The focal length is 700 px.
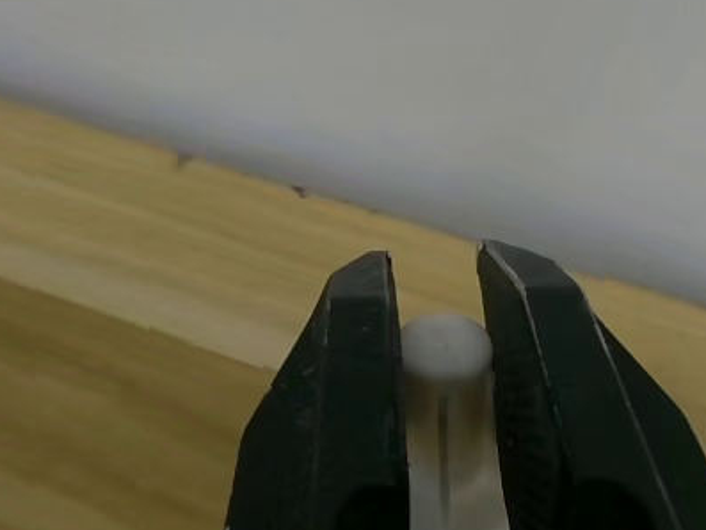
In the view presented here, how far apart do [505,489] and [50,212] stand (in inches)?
6.90

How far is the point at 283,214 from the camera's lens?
0.22 m

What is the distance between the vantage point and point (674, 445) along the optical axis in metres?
0.06

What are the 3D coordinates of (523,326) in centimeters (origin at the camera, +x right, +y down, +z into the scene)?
(1.8, 0.6, 7.5)

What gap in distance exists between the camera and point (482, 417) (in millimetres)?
88

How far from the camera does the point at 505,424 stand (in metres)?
0.08

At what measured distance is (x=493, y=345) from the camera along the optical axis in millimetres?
87

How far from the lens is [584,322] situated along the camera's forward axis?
0.07 m

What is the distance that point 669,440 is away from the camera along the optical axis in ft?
0.21

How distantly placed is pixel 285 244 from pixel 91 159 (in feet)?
0.25

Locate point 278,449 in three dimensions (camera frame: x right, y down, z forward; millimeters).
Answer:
(-7, 17, 66)

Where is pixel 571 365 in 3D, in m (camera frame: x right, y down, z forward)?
(0.021, 0.010, 0.068)

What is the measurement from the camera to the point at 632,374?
6.8cm

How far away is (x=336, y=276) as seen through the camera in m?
0.09
